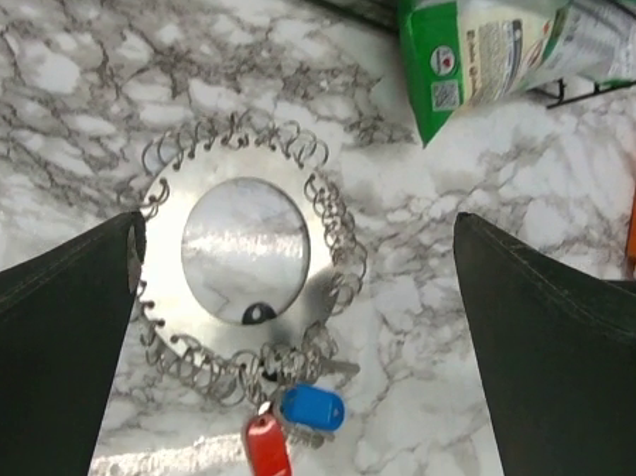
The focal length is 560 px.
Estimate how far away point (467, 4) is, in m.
0.358
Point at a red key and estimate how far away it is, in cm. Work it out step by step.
Location: (265, 439)
Endpoints: (249, 457), (286, 448)
Size in the image = √((286 − 249)² + (457 − 448)²) = 38 px
Real size ≈ 2.2 cm
Distance from the camera = focal length × real size / size in the image = 560 × 2.2 / 38 = 32.4 cm
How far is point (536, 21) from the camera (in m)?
0.373
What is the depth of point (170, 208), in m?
0.306
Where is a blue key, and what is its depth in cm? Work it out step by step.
Location: (311, 407)
Endpoints: (308, 425), (318, 389)
Size in the image = √((318 − 308)² + (425 − 389)²) = 37 px
Real size ≈ 2.1 cm
Distance from the camera = focal length × real size / size in the image = 560 × 2.1 / 37 = 31.8 cm
